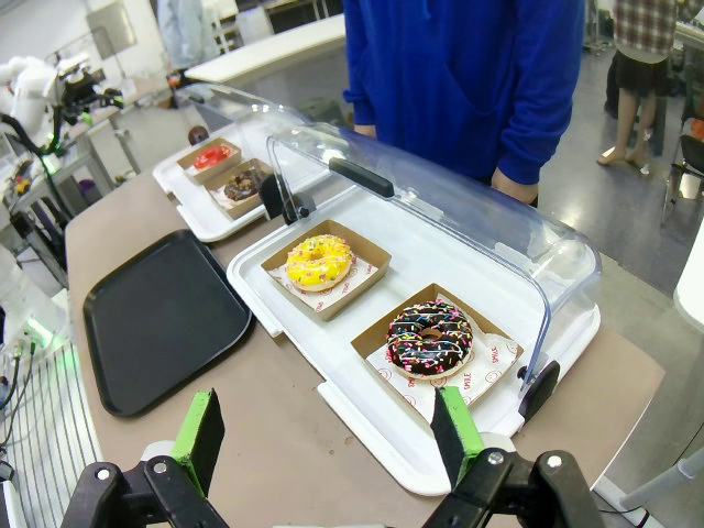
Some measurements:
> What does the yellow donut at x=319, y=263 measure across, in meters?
About 0.091m
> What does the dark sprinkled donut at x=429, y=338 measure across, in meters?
About 0.093m
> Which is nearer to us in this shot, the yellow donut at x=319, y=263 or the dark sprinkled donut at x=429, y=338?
The dark sprinkled donut
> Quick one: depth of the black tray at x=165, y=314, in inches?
About 23.1in
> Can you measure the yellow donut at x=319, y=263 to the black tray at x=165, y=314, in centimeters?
About 27.0cm
